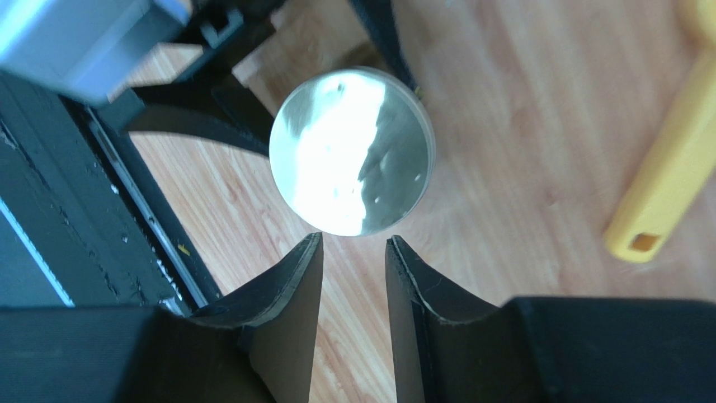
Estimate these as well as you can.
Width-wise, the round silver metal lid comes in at eight centimetres.
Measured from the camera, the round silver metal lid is seventeen centimetres away.
